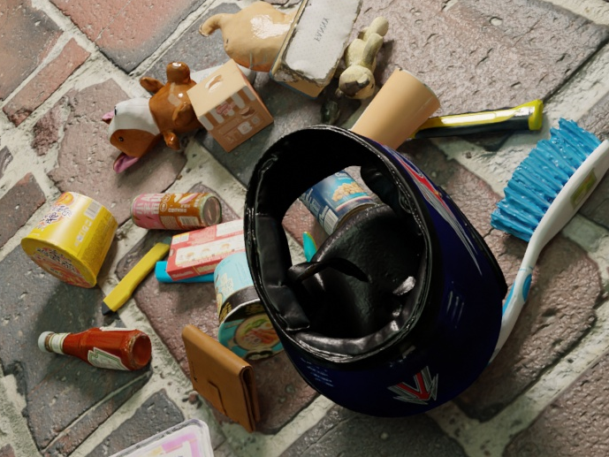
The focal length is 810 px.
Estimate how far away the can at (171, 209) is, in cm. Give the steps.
Edges: (131, 211), (222, 211)
True span parallel to the image plane ≈ 14.3 cm
Apparent span = 222 − 131 = 91 px
Depth = focal length × true span ÷ apparent span = 810 × 14.3 ÷ 91 = 127.3 cm
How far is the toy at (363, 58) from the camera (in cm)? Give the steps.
Edges: (377, 17), (360, 100)
True span parallel to the image plane ≈ 12.6 cm
Apparent span = √((377 − 360)² + (100 − 17)²) = 85 px
Depth = focal length × true span ÷ apparent span = 810 × 12.6 ÷ 85 = 120.1 cm
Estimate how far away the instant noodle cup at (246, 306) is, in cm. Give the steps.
Edges: (222, 259), (262, 358)
True span parallel to the image plane ≈ 14.4 cm
Apparent span = √((262 − 222)² + (358 − 259)²) = 107 px
Depth = focal length × true span ÷ apparent span = 810 × 14.4 ÷ 107 = 109.0 cm
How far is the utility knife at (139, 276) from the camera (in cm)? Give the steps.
Edges: (170, 240), (102, 313)
True span parallel to the image plane ≈ 15.8 cm
Apparent span = √((170 − 102)² + (313 − 240)²) = 100 px
Depth = focal length × true span ÷ apparent span = 810 × 15.8 ÷ 100 = 128.0 cm
